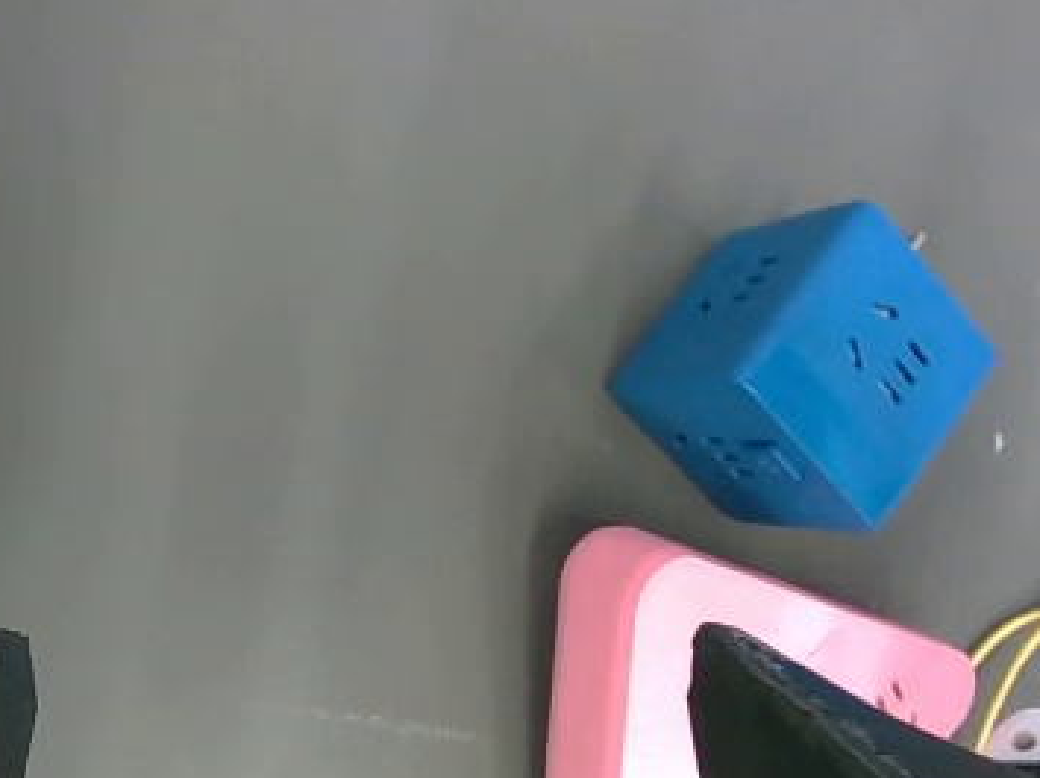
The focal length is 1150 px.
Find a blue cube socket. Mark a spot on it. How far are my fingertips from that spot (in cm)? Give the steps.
Where the fingertips would meet: pixel (357, 657), depth ≈ 14.9 cm
Blue cube socket: pixel (815, 362), depth ≈ 26.9 cm
Forward = object depth - fingertip depth = 26.9 - 14.9 = 12.0 cm
Right of the fingertips ≈ 10.8 cm
Down from the fingertips ≈ -5.4 cm
Distance = sqrt(forward^2 + right^2 + down^2) = sqrt(12.0^2 + 10.8^2 + (-5.4)^2) = 17.0 cm
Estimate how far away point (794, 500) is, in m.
0.29
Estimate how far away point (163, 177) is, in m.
0.28
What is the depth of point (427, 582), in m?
0.30
